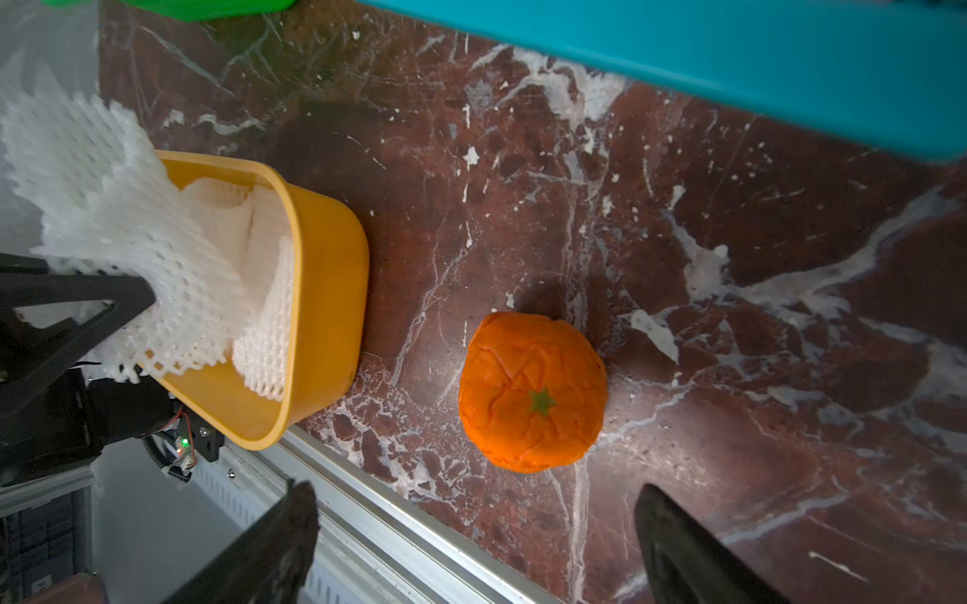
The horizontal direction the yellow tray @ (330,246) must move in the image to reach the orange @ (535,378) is right.
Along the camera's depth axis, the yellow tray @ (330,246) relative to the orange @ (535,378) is farther.
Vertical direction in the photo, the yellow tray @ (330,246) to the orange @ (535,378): down.
